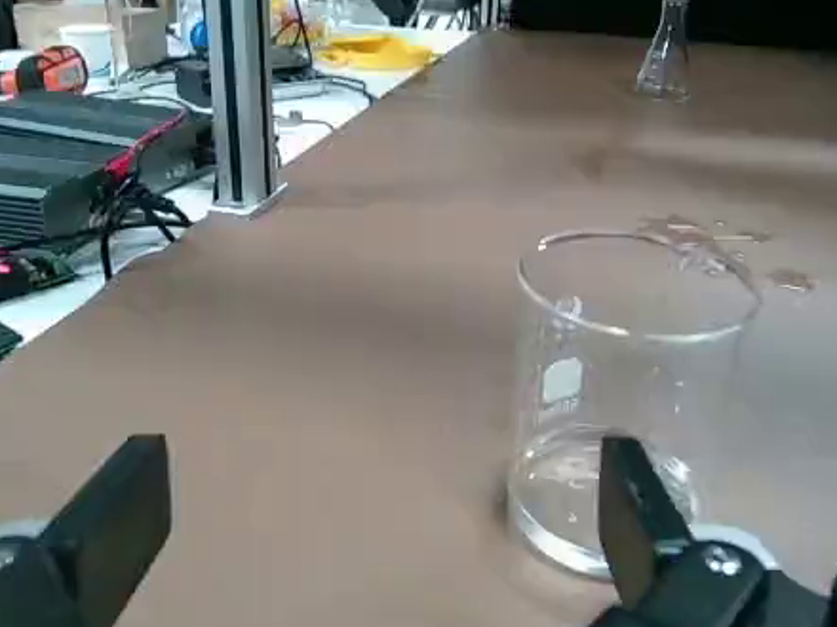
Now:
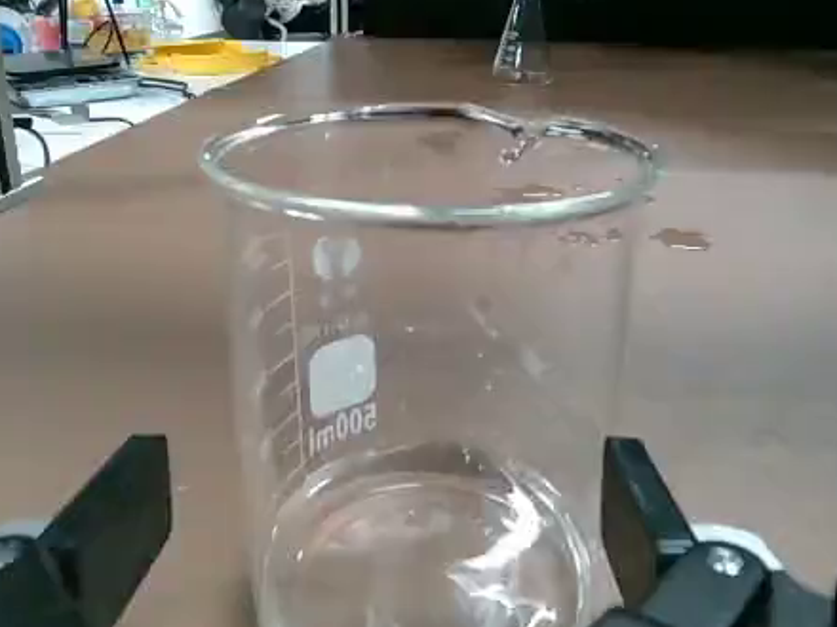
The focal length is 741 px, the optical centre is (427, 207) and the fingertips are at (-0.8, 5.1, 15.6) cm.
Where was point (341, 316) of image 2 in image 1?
[566, 346]
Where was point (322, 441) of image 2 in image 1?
[546, 416]
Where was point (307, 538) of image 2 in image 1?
[535, 469]
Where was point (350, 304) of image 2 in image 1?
[571, 340]
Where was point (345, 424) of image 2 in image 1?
[560, 408]
